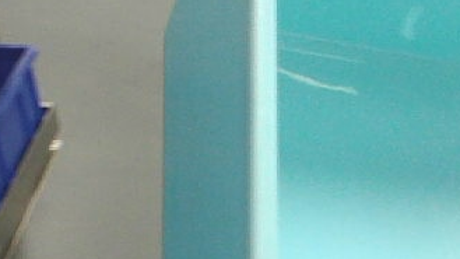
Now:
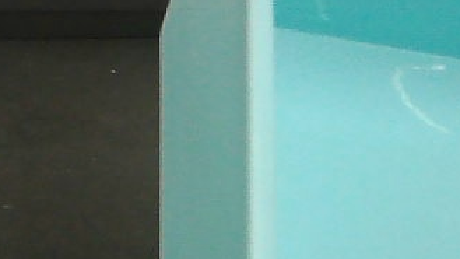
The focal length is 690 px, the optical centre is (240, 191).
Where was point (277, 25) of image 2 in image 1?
[283, 22]
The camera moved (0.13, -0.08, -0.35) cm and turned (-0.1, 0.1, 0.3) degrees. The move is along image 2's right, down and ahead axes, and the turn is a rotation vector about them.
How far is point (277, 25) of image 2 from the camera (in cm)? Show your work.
In image 1: (283, 22)
Lens distortion: small
Without the rotation = (283, 22) rotated by (0.1, -0.1, -0.3) degrees = (281, 21)
Parallax in x = 281 - 277 = 4 px, too small to triangulate
Estimated depth ≈ 26.2 cm
